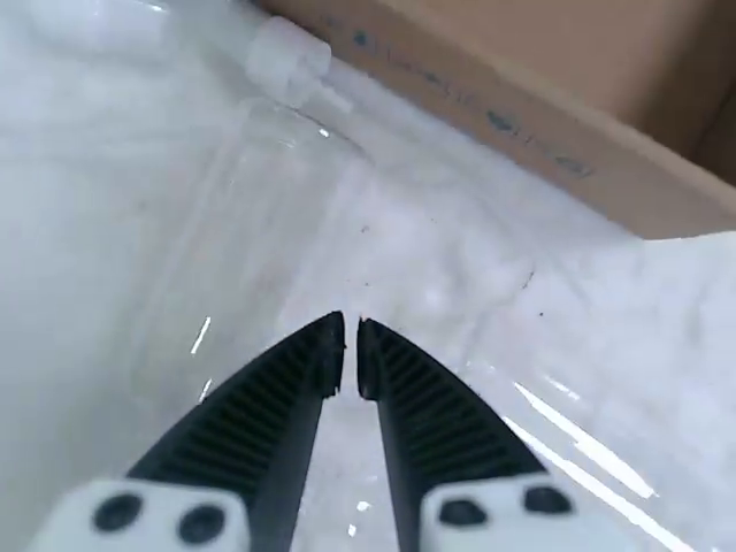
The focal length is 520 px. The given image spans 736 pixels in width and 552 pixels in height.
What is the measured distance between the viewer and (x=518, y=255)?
0.174 metres

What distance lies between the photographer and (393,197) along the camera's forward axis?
0.175 metres

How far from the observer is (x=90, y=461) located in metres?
0.173

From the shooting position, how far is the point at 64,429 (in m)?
0.174

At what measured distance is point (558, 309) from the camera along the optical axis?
0.173 metres

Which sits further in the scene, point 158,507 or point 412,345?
point 412,345

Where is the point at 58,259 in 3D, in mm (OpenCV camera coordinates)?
(-108, -6, 177)

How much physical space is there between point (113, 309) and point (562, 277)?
152 mm

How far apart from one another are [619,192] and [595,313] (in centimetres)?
4.8

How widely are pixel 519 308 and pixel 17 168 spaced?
17.8 cm

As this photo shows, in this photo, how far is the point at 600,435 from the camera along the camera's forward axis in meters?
0.172

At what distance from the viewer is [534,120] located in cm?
12.9

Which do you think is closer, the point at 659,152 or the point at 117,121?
the point at 659,152

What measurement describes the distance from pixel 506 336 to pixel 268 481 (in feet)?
0.355

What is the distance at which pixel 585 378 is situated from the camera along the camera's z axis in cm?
17.3

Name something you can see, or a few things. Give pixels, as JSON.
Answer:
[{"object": "clear plastic bottle", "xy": [247, 219]}]

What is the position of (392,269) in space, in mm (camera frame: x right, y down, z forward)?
(5, -2, 174)
